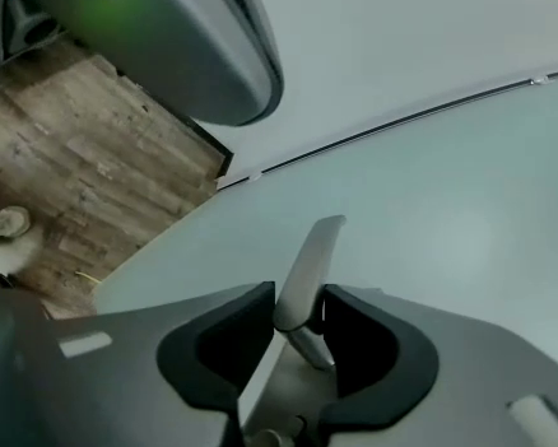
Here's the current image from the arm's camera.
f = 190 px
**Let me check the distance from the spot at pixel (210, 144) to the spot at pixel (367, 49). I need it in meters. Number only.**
1.009

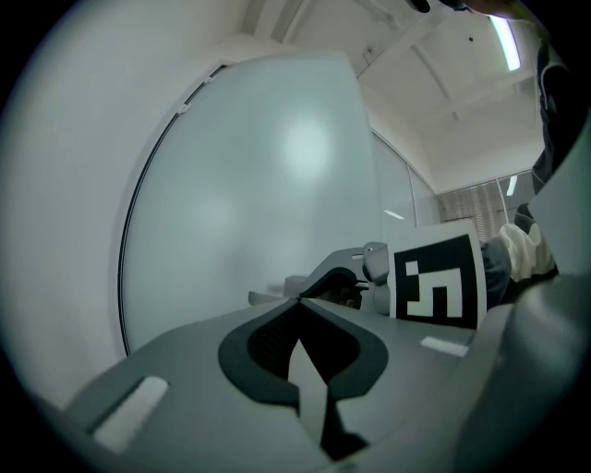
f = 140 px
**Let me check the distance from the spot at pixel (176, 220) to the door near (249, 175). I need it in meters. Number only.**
0.321

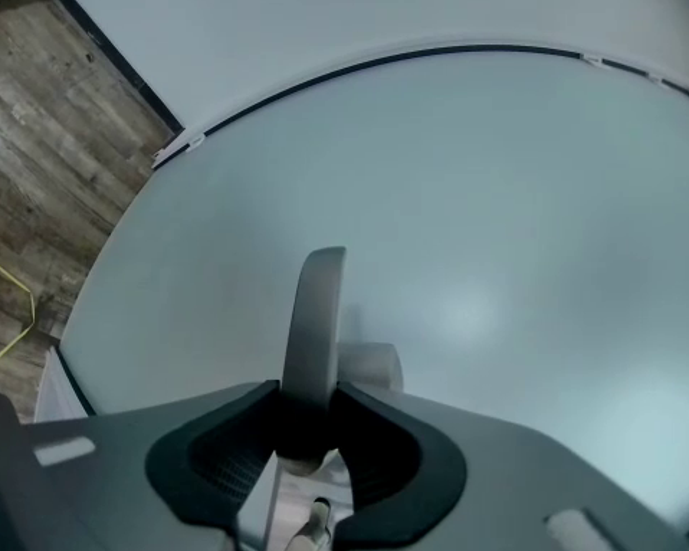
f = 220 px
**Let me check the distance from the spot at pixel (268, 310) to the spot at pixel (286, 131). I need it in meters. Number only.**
0.361

